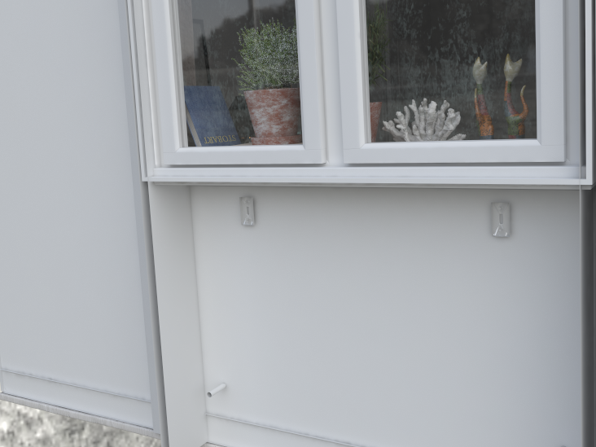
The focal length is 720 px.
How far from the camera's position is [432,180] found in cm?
149

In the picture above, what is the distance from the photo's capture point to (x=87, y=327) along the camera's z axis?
2.32m

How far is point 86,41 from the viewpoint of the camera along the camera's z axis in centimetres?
212

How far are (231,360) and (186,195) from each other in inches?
18.9

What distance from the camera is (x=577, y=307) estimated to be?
156 cm

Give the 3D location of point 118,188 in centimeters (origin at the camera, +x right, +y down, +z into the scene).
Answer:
(-54, -11, 215)

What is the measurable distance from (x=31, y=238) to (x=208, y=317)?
0.74 m

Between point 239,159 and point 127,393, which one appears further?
point 127,393

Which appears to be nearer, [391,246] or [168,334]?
[391,246]

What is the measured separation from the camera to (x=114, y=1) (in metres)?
2.04

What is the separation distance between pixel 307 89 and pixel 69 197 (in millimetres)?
1002

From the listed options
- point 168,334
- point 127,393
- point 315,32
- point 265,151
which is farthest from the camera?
point 127,393

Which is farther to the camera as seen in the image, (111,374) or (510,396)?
(111,374)

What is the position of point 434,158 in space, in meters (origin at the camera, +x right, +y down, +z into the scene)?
(0.28, -0.14, 1.51)

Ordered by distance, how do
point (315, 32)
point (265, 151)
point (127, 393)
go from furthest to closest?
1. point (127, 393)
2. point (265, 151)
3. point (315, 32)

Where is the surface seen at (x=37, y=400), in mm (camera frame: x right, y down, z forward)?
(-906, 613, 2502)

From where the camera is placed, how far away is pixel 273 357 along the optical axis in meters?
1.98

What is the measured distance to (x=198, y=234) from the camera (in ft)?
6.67

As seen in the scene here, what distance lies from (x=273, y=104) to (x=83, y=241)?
90 cm

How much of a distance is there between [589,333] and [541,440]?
301mm

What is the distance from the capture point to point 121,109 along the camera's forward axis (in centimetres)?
209

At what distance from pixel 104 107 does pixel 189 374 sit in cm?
82

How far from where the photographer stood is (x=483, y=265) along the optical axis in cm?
165
